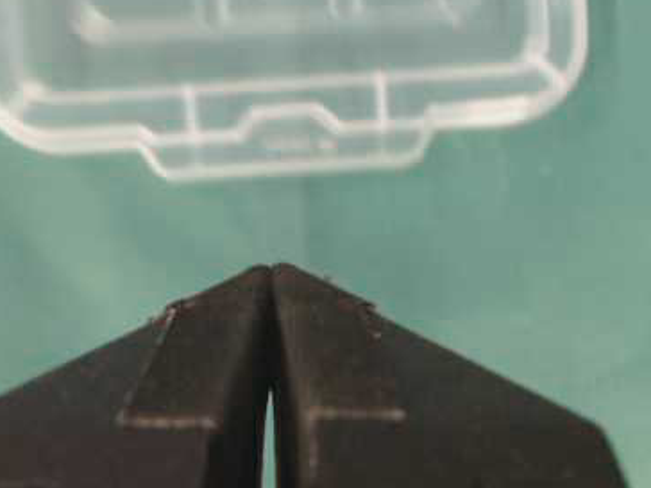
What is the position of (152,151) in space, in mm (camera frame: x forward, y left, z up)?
(375, 56, 30)

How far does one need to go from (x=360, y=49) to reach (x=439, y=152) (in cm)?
4.3

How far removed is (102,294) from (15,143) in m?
0.057

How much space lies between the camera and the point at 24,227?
37.8 cm

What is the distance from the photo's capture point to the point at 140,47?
14.51 inches

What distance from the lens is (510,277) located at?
0.390 meters

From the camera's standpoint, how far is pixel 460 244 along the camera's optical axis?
1.269ft

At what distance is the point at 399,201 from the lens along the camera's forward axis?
0.383 meters

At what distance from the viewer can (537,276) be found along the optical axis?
1.280 feet

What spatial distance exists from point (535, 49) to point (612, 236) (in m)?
0.068

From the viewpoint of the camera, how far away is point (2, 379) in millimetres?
386

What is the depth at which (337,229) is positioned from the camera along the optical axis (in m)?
0.384

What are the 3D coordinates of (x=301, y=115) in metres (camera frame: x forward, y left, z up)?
(0.374, 0.008, 0.042)

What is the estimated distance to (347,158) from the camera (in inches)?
14.91

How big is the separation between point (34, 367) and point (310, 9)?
0.149 m

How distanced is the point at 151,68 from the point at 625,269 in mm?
170

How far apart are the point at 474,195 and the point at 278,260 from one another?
0.068 m

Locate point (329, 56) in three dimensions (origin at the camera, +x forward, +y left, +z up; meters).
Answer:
(0.371, -0.001, 0.060)
